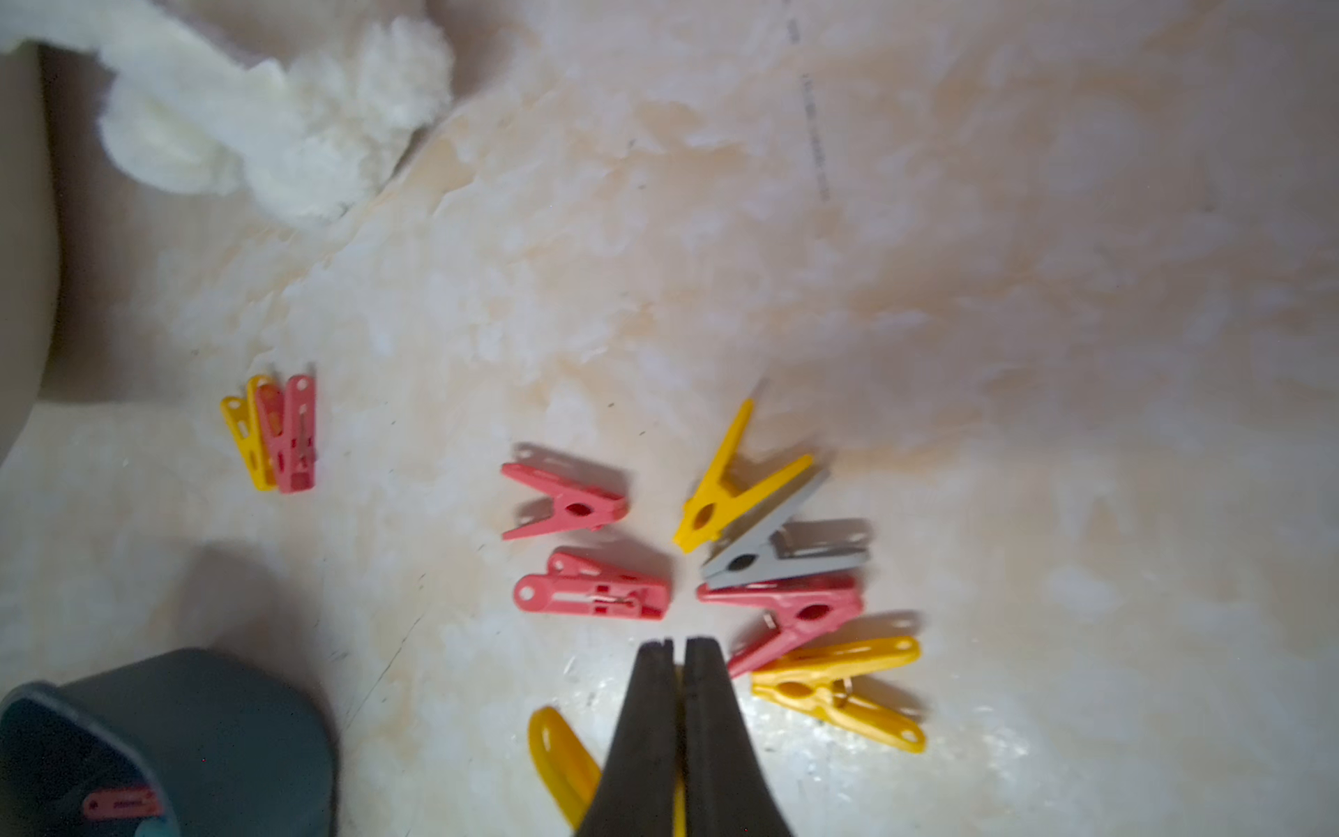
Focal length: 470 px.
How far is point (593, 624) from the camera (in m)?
0.195
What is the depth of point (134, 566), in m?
0.300
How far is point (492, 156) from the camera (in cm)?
20.9
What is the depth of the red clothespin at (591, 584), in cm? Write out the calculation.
Physical span ~ 5.4 cm
Edges: (520, 579), (668, 590)
Span in the image = sqrt((668 - 520)**2 + (590 - 579)**2) = 148 px
Depth = focal length * physical span / span in the image = 470 * 5.4 / 148 = 17.1 cm
